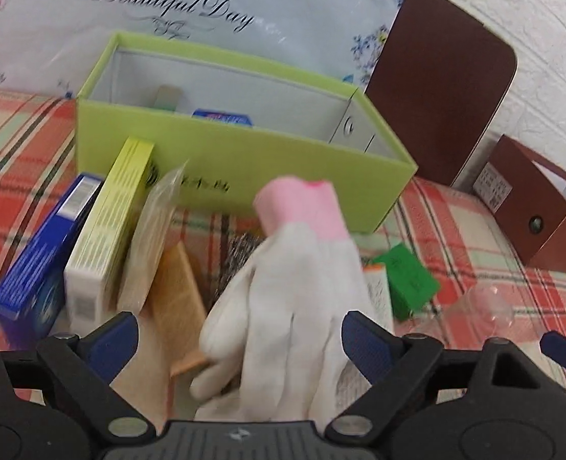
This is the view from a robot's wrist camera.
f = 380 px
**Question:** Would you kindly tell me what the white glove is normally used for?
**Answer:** Covering and protecting a hand.

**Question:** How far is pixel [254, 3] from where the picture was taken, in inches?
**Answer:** 13.7 in

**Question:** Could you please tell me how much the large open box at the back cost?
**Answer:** I'm sorry, but I can't tell its price from the photo.

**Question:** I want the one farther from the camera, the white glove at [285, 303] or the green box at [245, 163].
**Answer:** the green box

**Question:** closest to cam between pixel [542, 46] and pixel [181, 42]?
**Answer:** pixel [181, 42]

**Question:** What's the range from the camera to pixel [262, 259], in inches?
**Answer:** 8.0 in

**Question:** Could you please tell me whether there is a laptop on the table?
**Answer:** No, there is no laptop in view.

